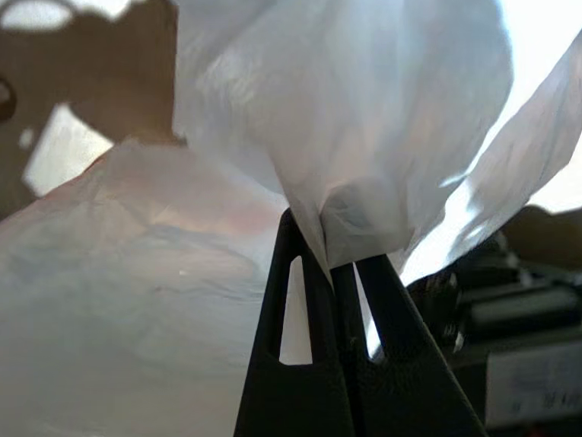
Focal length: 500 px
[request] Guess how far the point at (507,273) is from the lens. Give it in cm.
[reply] 50.0 centimeters
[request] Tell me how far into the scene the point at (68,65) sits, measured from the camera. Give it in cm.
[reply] 53.7 centimeters
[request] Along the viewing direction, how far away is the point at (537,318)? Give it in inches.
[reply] 16.6 inches
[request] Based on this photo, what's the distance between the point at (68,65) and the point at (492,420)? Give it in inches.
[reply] 21.6 inches
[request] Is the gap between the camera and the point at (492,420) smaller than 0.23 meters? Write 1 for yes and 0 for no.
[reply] 0
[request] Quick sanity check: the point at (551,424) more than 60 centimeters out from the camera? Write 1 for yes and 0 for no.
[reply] 0
